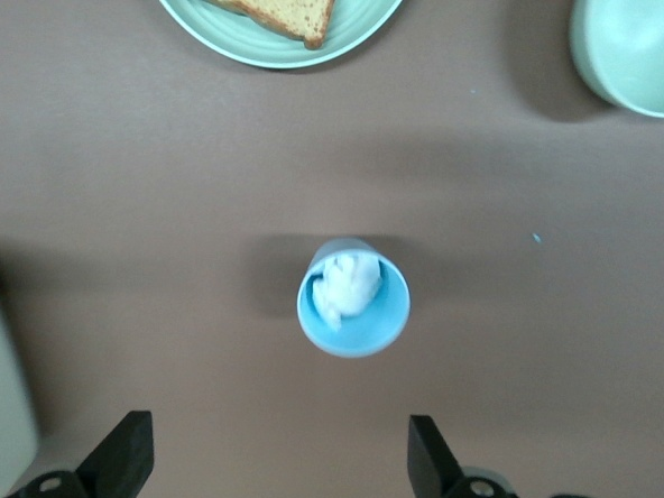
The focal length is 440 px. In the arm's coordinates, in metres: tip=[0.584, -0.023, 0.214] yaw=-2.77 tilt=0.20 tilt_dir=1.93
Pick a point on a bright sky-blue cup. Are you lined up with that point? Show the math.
Bright sky-blue cup: pixel (366, 333)
Where the gripper would land: (296, 272)
Gap right in the picture ≈ 0.054 m
Gap up in the picture ≈ -0.031 m
Picture right, in the arm's axes = (cos(yaw), sin(yaw)) = (cos(-2.77), sin(-2.77)) = (-0.932, -0.363)
Picture up, in the arm's axes = (-sin(yaw), cos(yaw)) = (0.363, -0.932)
Move = gap right * picture right + gap up * picture up = 0.054 * (-0.932, -0.363) + (-0.031) * (0.363, -0.932) = (-0.062, 0.009) m
New position = tip + move = (0.584, -0.023) + (-0.062, 0.009) = (0.522, -0.014) m
Length of the move = sqrt((-0.062)^2 + 0.009^2) = 0.063 m
Lined up (within 0.02 m)? 0.063 >= 0.02, so no
